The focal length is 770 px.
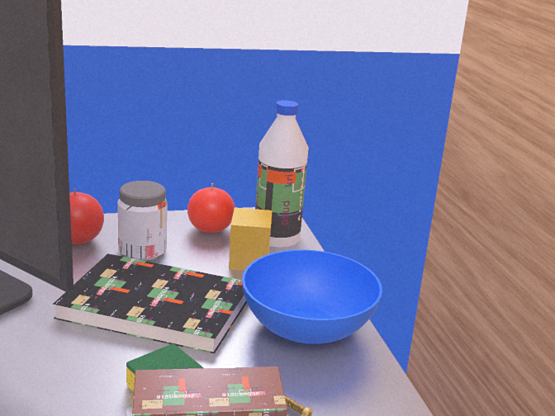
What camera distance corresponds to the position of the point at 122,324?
2.923 ft

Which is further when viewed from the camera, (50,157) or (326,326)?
(326,326)

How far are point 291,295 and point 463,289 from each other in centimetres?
40.4

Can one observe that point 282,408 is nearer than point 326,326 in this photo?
Yes

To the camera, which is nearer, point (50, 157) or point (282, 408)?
point (282, 408)

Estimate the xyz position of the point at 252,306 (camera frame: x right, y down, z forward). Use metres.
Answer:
(-0.028, 0.112, 0.874)

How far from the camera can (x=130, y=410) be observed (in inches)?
30.24

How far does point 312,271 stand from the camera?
3.238ft

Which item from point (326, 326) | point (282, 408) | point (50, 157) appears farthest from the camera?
point (326, 326)

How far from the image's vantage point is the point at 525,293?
1079 mm

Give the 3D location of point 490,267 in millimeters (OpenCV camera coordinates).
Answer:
(328, 92, 1168)

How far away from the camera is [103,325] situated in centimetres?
89.9

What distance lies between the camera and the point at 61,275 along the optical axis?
0.76 meters

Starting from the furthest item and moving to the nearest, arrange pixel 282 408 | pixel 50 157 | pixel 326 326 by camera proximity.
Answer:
pixel 326 326
pixel 50 157
pixel 282 408

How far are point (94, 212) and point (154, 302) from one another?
0.20m

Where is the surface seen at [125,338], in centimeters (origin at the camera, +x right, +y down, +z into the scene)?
(-17.3, 14.9, 88.7)

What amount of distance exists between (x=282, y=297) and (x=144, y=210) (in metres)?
0.22

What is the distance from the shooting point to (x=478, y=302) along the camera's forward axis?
1.21 meters

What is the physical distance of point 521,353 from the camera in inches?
43.13

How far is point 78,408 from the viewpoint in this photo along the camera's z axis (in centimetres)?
77.2

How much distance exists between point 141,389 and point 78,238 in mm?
419

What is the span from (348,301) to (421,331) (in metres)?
0.51

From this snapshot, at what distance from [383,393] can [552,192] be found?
38.3 cm
